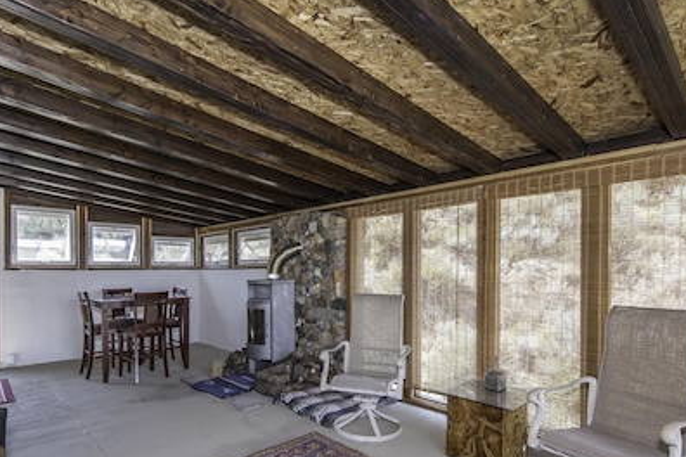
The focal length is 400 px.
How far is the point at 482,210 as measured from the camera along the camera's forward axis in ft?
12.4

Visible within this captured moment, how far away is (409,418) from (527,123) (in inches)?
105

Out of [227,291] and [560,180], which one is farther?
[227,291]

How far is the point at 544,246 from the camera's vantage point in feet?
11.1

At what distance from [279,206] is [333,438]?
349cm

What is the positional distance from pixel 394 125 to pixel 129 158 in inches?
101

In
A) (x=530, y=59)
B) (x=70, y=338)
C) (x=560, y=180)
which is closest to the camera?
(x=530, y=59)

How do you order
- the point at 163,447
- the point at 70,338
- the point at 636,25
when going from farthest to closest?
the point at 70,338 > the point at 163,447 > the point at 636,25

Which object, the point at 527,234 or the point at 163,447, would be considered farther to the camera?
the point at 527,234

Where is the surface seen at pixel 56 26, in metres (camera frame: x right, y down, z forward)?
(-1.32, -0.91, 1.90)

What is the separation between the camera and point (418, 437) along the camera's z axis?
319cm

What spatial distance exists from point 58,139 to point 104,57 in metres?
1.48

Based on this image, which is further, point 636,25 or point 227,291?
point 227,291

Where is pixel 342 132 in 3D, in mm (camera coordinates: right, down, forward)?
(-26, -709, 3229)

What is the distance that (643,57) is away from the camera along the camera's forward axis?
1.98 meters

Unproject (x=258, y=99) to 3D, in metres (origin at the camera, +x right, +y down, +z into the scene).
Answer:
(-0.54, -0.79, 2.63)

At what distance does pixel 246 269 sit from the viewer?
256 inches

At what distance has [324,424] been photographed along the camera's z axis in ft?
11.0

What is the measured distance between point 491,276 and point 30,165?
16.0ft

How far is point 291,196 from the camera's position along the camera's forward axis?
17.2 feet

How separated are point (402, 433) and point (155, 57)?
10.5 feet

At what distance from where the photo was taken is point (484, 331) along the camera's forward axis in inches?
141

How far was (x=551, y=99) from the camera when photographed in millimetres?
2635
